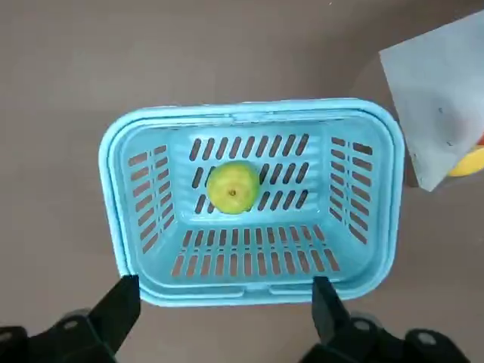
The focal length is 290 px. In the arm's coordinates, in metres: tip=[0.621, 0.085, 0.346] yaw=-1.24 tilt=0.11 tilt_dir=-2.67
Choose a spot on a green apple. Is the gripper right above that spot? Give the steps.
Green apple: pixel (232, 184)
Where the gripper would land: (237, 175)
Error right in the picture ≈ -0.008 m
Error up in the picture ≈ -0.013 m
Picture right, in the arm's axes = (cos(yaw), sin(yaw)) = (cos(-1.24), sin(-1.24)) = (0.325, -0.946)
Picture up, in the arm's axes = (-sin(yaw), cos(yaw)) = (0.946, 0.325)
Move = error right × picture right + error up × picture up = -0.008 × (0.325, -0.946) + (-0.013) × (0.946, 0.325) = (-0.015, 0.003) m
Target = tip + move = (0.621, 0.085) + (-0.015, 0.003) = (0.606, 0.088) m
Distance to move = √((-0.015)² + 0.003²) = 0.015 m
Lined up (within 0.02 m)? 0.015 < 0.02, so yes
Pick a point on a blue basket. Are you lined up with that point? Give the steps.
Blue basket: pixel (327, 155)
Where the gripper would land: (237, 175)
Error right in the picture ≈ 0.144 m
Error up in the picture ≈ 0.021 m
Picture right, in the arm's axes = (cos(yaw), sin(yaw)) = (cos(-1.24), sin(-1.24)) = (0.325, -0.946)
Picture up, in the arm's axes = (-sin(yaw), cos(yaw)) = (0.946, 0.325)
Move = error right × picture right + error up × picture up = 0.144 × (0.325, -0.946) + 0.021 × (0.946, 0.325) = (0.067, -0.129) m
Target = tip + move = (0.621, 0.085) + (0.067, -0.129) = (0.688, -0.044) m
Distance to move = √(0.067² + (-0.129)²) = 0.145 m
Lined up (within 0.02 m)? 0.145 ≥ 0.02, so no
